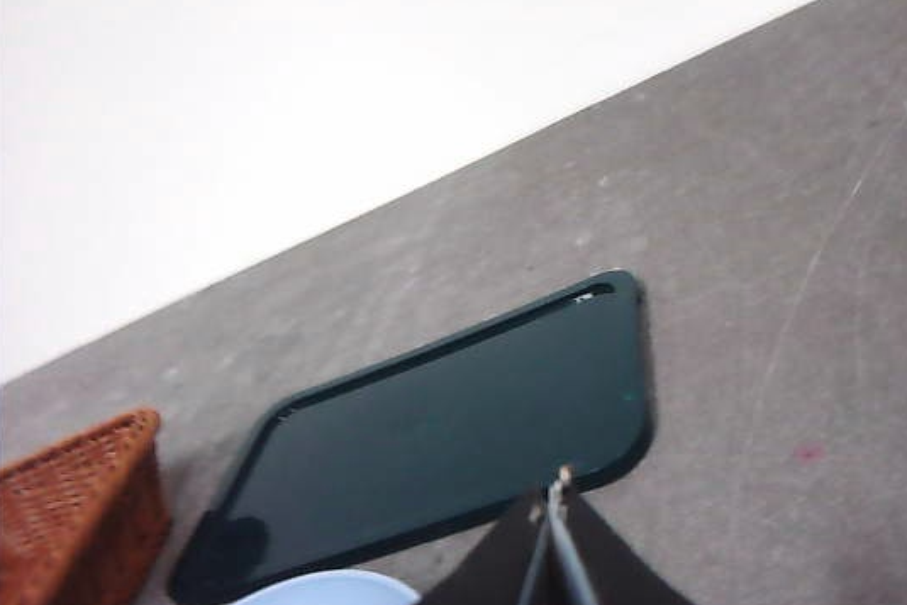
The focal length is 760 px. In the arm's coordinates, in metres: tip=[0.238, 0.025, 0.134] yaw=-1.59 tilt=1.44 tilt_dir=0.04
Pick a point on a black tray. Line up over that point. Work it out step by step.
Black tray: pixel (443, 436)
Where the gripper would land: below the picture
Gap right in the picture ≈ -0.107 m
Gap up in the picture ≈ 0.227 m
Picture right, in the arm's axes = (cos(yaw), sin(yaw)) = (cos(-1.59), sin(-1.59)) = (-0.019, -1.000)
Picture up, in the arm's axes = (-sin(yaw), cos(yaw)) = (1.000, -0.019)
Move = gap right × picture right + gap up × picture up = -0.107 × (-0.019, -1.000) + 0.227 × (1.000, -0.019) = (0.229, 0.103) m
Target = tip + move = (0.238, 0.025) + (0.229, 0.103) = (0.467, 0.128) m
Distance to move = √(0.229² + 0.103²) = 0.251 m
Already lined up (within 0.02 m)? 0.251 ≥ 0.02, so no
